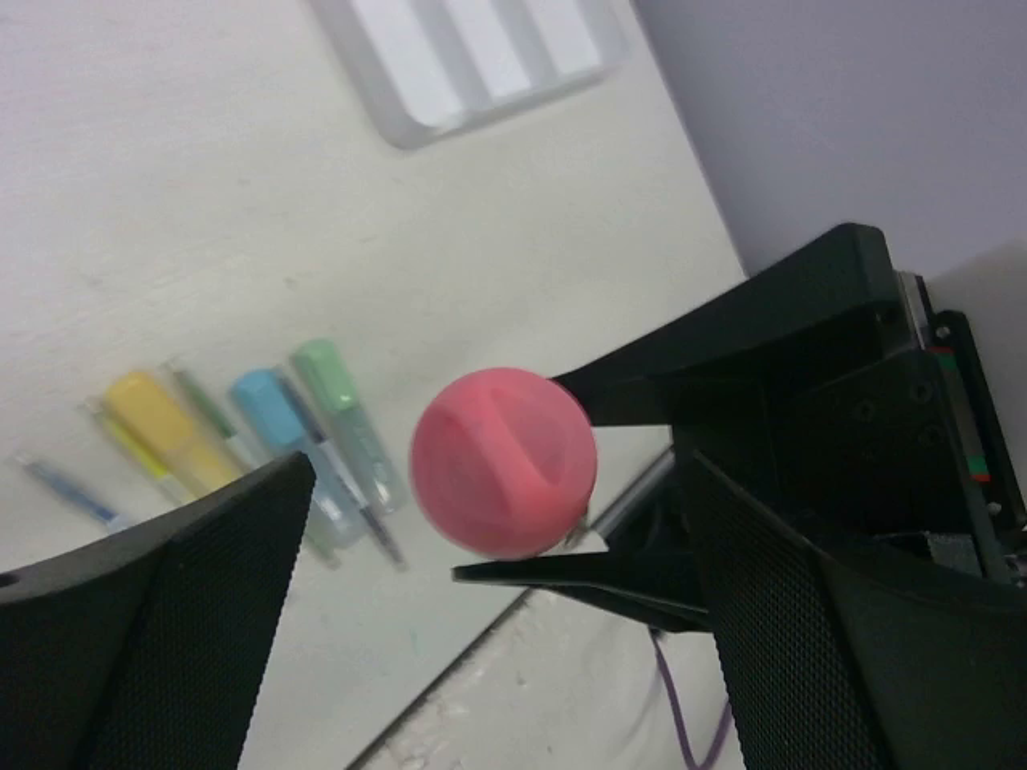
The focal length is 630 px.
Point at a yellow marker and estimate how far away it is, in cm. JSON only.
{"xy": [137, 400], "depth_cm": 31.3}
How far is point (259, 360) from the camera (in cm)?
36.7
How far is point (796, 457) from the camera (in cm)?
16.2
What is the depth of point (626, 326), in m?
0.563
